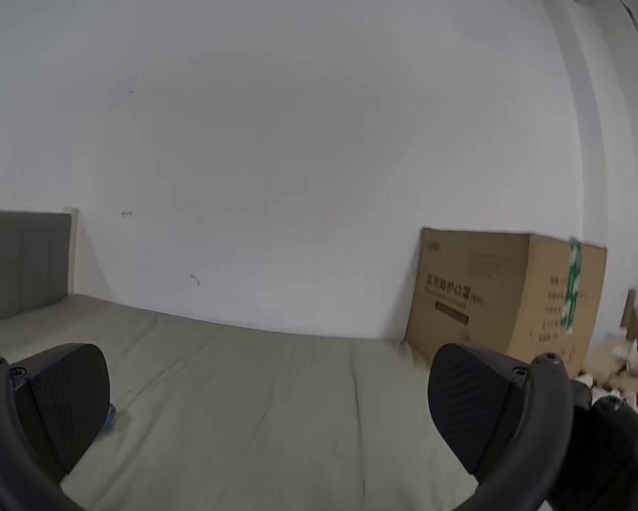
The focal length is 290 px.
front-most of the point at (x=185, y=218), the point at (x=500, y=317) ... The point at (x=500, y=317)
front-most of the point at (x=429, y=27), the point at (x=74, y=53) ... The point at (x=74, y=53)
camera-to-point at (x=99, y=126) distance ... 89.9 cm
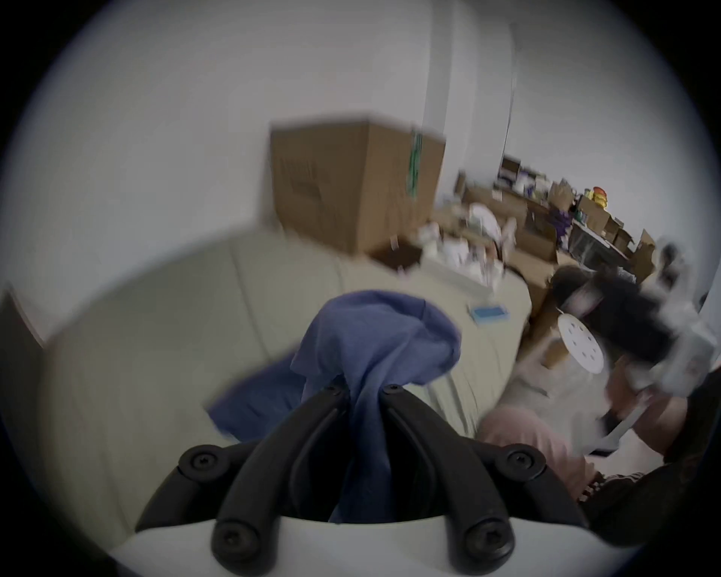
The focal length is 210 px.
front-most of the point at (x=475, y=296), the point at (x=309, y=244) ... The point at (x=475, y=296)
front-most of the point at (x=349, y=228), the point at (x=298, y=384) ... The point at (x=298, y=384)
camera-to-point at (x=270, y=344) distance ... 42.8 cm
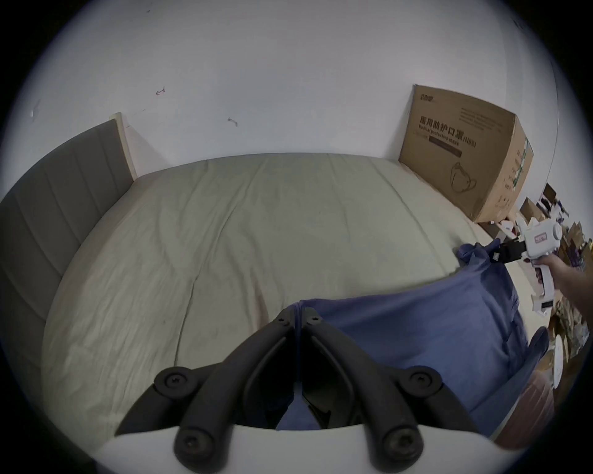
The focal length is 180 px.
front-most of the point at (x=229, y=302), the point at (x=257, y=262) ... The point at (x=229, y=302)
front-most of the point at (x=365, y=320), the point at (x=182, y=197) ... The point at (x=365, y=320)
camera-to-point at (x=356, y=313) distance ... 21.8 cm
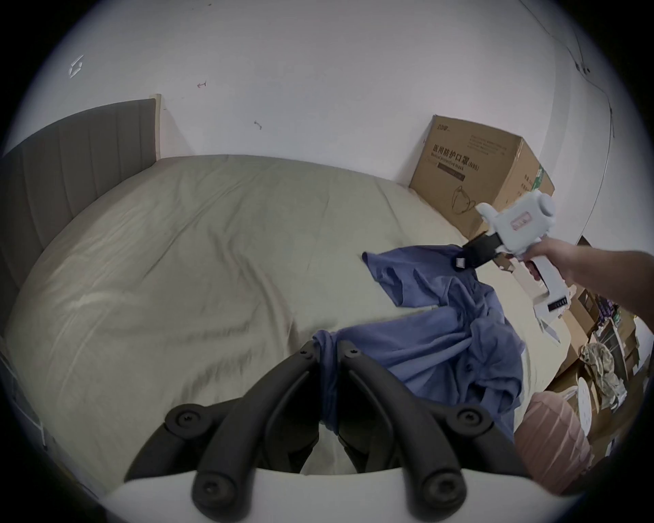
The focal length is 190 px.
front-most of the point at (x=285, y=172), the point at (x=196, y=338) ... The point at (x=196, y=338)
front-most of the point at (x=216, y=182), the point at (x=304, y=92) ... The point at (x=216, y=182)
camera-to-point at (x=278, y=169) distance ... 70.9 cm
